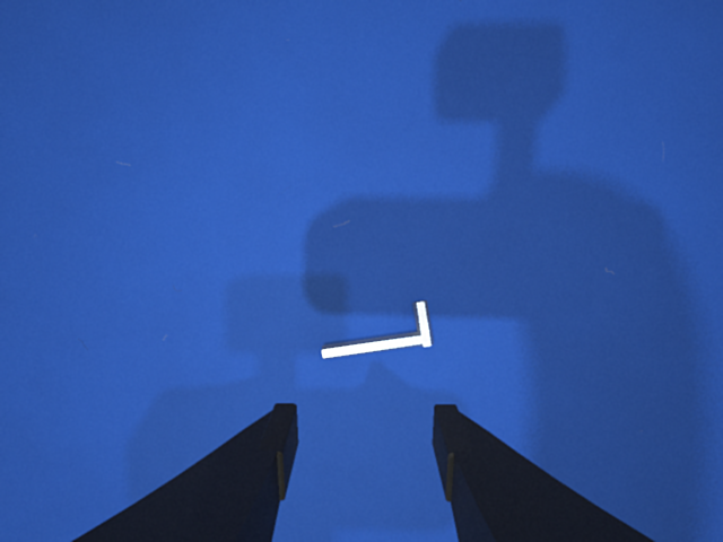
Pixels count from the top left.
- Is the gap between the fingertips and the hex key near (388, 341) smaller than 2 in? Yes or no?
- No.
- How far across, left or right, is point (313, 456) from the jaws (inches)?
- 1.1 in to the left.
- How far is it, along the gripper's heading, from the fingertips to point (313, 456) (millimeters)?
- 93 mm.
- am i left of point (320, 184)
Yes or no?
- No.
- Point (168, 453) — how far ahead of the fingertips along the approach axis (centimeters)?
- 9.7 cm.
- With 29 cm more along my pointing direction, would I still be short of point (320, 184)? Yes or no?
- No.
